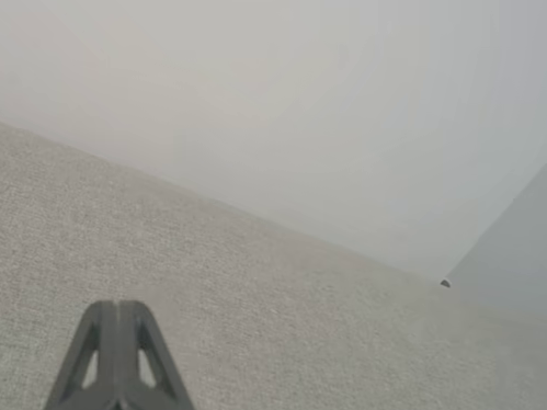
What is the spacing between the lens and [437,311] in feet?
1.49

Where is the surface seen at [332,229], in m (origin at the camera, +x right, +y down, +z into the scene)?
(0.076, 0.034, 0.791)

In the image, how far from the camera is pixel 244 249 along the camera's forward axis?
1.299ft

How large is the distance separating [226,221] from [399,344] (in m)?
0.15

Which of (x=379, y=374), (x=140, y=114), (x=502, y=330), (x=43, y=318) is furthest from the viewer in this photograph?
(x=140, y=114)

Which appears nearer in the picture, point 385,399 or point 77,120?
point 385,399

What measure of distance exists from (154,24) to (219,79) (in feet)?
0.34

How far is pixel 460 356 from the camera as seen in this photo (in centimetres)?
40.7

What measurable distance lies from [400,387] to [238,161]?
0.43m

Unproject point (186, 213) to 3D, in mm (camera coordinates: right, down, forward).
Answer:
(-65, 6, 404)

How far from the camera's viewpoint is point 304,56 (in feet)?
2.19

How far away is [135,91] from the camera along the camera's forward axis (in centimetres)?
64.7

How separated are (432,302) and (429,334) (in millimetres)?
59

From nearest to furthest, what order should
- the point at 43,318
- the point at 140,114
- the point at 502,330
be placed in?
the point at 43,318
the point at 502,330
the point at 140,114

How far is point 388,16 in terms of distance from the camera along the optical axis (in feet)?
2.17

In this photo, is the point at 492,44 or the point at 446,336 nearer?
the point at 446,336

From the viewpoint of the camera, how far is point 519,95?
739 mm

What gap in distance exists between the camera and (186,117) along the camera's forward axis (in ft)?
2.22

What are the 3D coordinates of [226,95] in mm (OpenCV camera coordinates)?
(-59, -134, 672)

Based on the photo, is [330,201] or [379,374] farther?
[330,201]

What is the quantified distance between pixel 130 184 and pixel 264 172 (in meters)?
0.34

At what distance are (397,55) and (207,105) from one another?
0.735ft

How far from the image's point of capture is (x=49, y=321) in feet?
0.79
